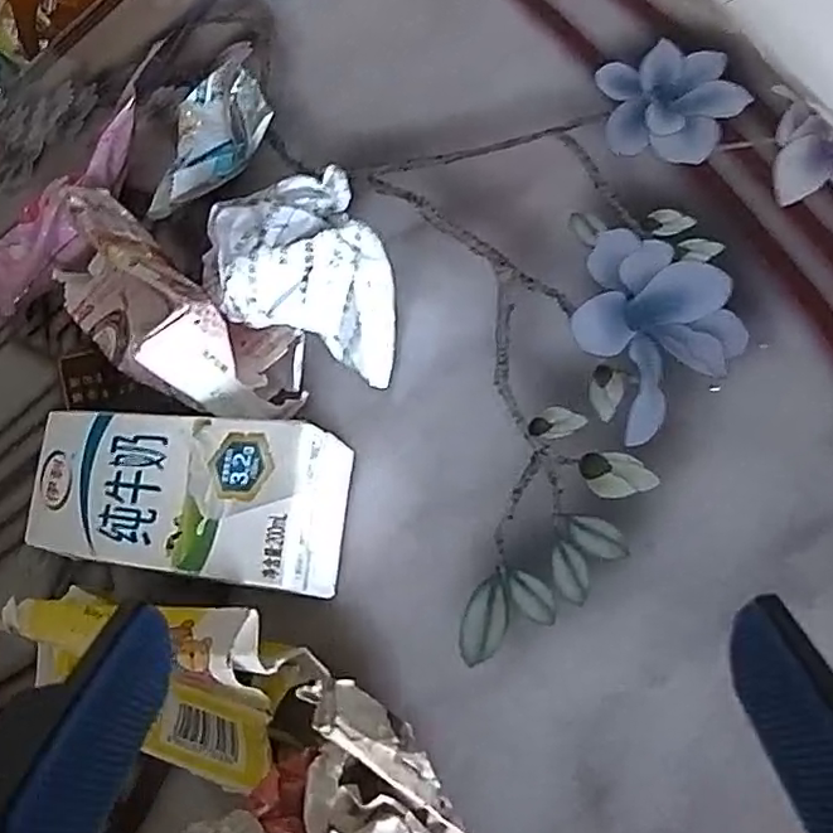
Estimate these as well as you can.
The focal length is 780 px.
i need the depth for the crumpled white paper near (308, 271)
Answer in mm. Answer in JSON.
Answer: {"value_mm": 253}
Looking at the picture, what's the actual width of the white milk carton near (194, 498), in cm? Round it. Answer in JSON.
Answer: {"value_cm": 5}
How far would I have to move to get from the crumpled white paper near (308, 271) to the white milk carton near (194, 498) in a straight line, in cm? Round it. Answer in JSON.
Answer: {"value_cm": 8}
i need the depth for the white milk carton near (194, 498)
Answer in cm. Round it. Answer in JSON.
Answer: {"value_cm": 23}
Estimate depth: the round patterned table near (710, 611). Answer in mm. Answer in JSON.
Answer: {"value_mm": 198}
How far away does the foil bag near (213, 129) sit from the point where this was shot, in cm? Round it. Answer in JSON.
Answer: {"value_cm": 33}
